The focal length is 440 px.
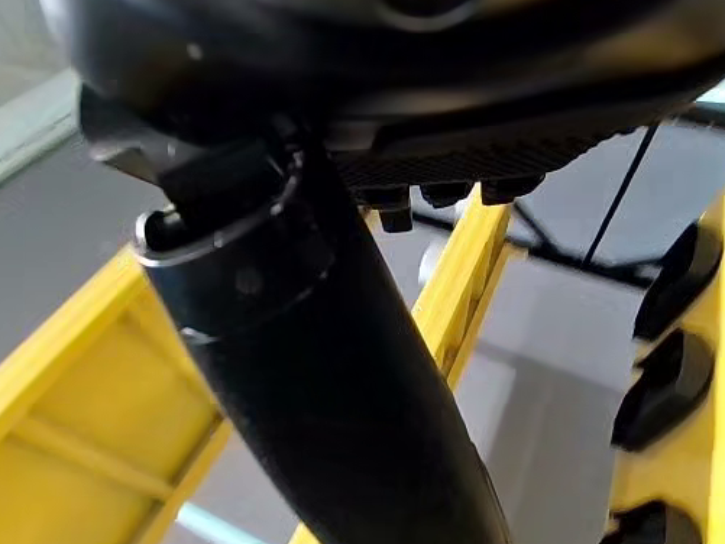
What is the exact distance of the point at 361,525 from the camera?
76 millimetres

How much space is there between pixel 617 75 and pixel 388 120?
29 millimetres

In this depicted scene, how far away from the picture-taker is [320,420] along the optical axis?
0.068 m

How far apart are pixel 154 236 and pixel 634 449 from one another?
84.1 cm

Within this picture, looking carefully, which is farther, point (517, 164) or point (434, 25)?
point (517, 164)

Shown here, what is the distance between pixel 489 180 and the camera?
0.092m

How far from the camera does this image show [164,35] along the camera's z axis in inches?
1.93

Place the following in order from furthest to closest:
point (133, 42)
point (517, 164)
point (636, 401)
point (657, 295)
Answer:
point (657, 295)
point (636, 401)
point (517, 164)
point (133, 42)

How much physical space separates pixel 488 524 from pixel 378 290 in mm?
57

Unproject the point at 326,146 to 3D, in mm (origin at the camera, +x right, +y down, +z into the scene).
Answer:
(-5, -18, 64)

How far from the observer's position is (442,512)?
0.255ft

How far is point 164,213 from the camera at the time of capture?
0.065m

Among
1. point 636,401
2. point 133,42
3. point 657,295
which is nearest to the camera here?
point 133,42

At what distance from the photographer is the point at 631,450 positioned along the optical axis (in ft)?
2.267

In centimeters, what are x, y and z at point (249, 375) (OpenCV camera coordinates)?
(-1.6, 1.5, 6.4)

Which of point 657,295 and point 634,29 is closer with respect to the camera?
point 634,29

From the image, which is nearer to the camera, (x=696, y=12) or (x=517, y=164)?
(x=696, y=12)

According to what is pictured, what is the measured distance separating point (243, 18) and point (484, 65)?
0.027 metres

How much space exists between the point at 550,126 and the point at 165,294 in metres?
0.059

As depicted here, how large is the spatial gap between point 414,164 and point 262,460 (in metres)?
0.056

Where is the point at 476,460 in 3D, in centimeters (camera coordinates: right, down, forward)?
(2.4, 3.9, 8.6)

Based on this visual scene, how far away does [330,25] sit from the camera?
0.049m

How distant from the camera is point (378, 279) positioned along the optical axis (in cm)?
6.9
